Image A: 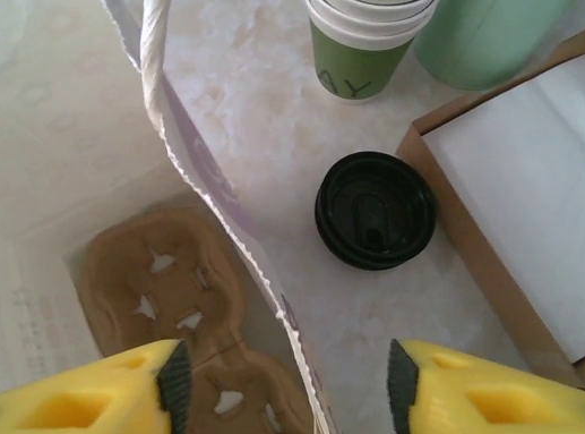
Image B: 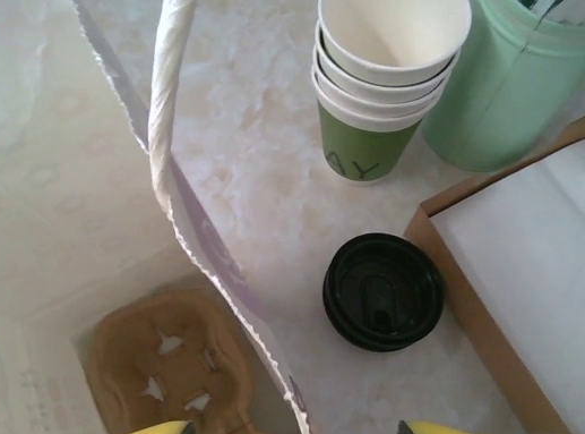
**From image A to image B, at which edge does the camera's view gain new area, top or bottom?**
top

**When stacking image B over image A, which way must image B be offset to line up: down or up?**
up

